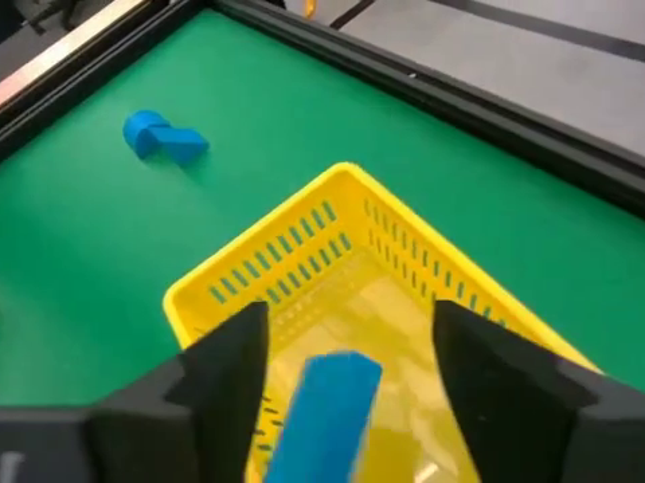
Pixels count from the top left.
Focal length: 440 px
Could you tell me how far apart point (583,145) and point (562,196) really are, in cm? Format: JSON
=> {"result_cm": 2.9}
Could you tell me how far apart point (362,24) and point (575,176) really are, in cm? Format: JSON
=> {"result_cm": 184.4}
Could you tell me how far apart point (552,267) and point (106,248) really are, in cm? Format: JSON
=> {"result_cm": 29.3}
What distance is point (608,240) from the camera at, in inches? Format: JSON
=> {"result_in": 8.6}
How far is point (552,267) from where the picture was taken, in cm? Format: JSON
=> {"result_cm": 22.0}
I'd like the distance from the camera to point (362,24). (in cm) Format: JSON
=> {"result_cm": 185.3}
